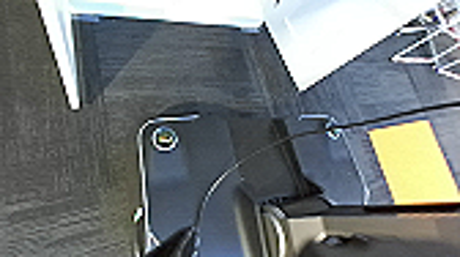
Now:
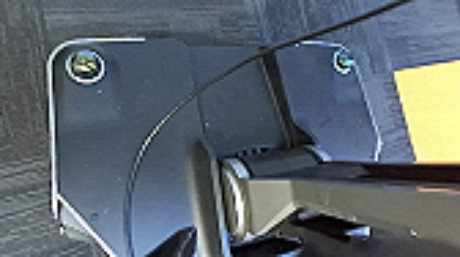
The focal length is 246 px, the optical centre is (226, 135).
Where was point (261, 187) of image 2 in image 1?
[298, 223]
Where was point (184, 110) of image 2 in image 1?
[229, 169]
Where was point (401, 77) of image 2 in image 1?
[375, 136]
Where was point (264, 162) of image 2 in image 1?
[293, 207]
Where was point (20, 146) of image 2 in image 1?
[79, 197]
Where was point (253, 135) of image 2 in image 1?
[275, 186]
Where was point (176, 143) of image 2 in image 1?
[226, 194]
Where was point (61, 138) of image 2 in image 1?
[150, 191]
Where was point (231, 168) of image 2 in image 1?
[272, 211]
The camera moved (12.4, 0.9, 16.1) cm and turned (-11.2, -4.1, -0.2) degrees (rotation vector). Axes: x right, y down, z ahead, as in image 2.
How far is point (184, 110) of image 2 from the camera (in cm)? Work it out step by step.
Match in image 1: (229, 169)
Lens distortion: small
Without the rotation = (229, 169) rotated by (11.2, 4.1, 0.2) degrees = (247, 121)
Disparity in x = 247 - 184 = 63 px
Pixels from centre = 247 - 226 = 21 px
Depth = (focal length * move right - pixels from centre * move ahead) / disparity = (246 * 12.4 - 21 * 16.1) / 63 = (3050.4 - 338.1) / 63 = 2712.3 / 63 = 43.1 cm
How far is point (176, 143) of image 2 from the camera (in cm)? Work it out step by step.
Match in image 1: (226, 194)
Lens distortion: small
Without the rotation = (226, 194) rotated by (11.2, 4.1, 0.2) degrees = (243, 145)
Disparity in x = 243 - 176 = 67 px
Pixels from centre = 243 - 226 = 17 px
Depth = (focal length * move right - pixels from centre * move ahead) / disparity = (246 * 12.4 - 17 * 16.1) / 67 = (3050.4 - 273.7) / 67 = 2776.7 / 67 = 41.4 cm
